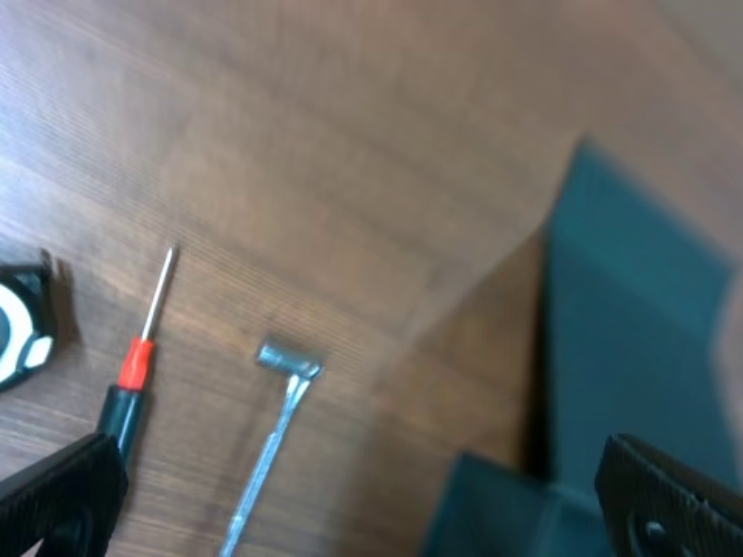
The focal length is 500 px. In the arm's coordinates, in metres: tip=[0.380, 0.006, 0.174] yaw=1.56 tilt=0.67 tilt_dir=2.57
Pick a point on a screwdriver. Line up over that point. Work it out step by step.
Screwdriver: pixel (124, 395)
Spot straight below the gripper: (226, 375)
Offset right in the picture ≈ -0.047 m
Offset up in the picture ≈ -0.007 m
Picture right, in the arm's axes = (cos(yaw), sin(yaw)) = (cos(1.56), sin(1.56)) = (0.011, 1.000)
Picture up, in the arm's axes = (-sin(yaw), cos(yaw)) = (-1.000, 0.011)
Move = offset right * picture right + offset up * picture up = -0.047 * (0.011, 1.000) + (-0.007) * (-1.000, 0.011) = (0.006, -0.047) m
Goal = tip + move = (0.380, 0.006) + (0.006, -0.047) = (0.386, -0.041) m
Distance to move = sqrt(0.006^2 + (-0.047)^2) = 0.047 m
Lined up already (within 0.02 m)? 0.047 >= 0.02, so no
